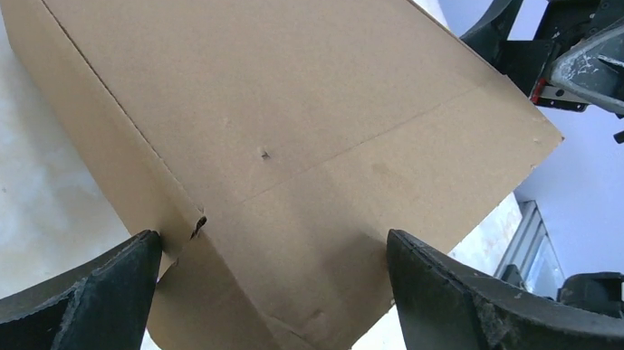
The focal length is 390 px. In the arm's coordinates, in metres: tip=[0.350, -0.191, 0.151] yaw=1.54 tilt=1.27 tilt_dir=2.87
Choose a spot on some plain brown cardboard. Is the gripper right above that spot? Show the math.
Plain brown cardboard: at (278, 109)
Going straight down, the gripper lands at: (272, 239)
Offset right in the picture ≈ 0.002 m
Offset up in the picture ≈ 0.056 m
Picture right, in the arm's axes = (cos(yaw), sin(yaw)) = (cos(1.54), sin(1.54)) = (0.031, 1.000)
Picture up, in the arm's axes = (-sin(yaw), cos(yaw)) = (-1.000, 0.031)
Move = offset right × picture right + offset up × picture up = 0.002 × (0.031, 1.000) + 0.056 × (-1.000, 0.031) = (-0.056, 0.004) m
Target = tip + move = (0.350, -0.191) + (-0.056, 0.004) = (0.294, -0.187) m
Distance to move = √((-0.056)² + 0.004²) = 0.056 m
Lined up (within 0.02 m)? 0.056 ≥ 0.02, so no
